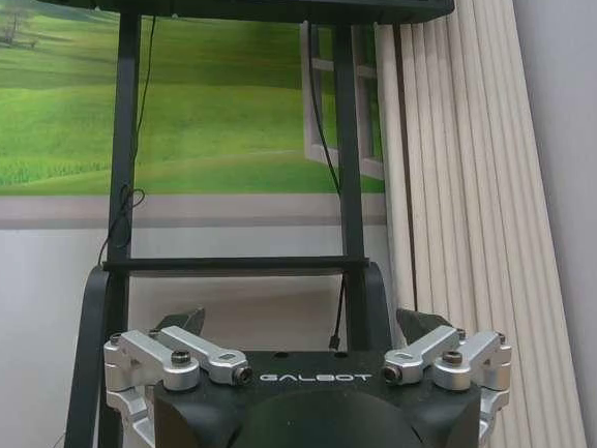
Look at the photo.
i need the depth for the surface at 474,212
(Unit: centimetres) About 94.6 centimetres.
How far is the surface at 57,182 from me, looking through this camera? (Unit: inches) About 39.0 inches.
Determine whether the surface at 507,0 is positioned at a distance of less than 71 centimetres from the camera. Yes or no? No.
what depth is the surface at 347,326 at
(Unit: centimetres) About 92.5 centimetres.
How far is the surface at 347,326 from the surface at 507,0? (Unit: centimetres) About 91.7 centimetres.
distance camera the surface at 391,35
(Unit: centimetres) About 102.3 centimetres.
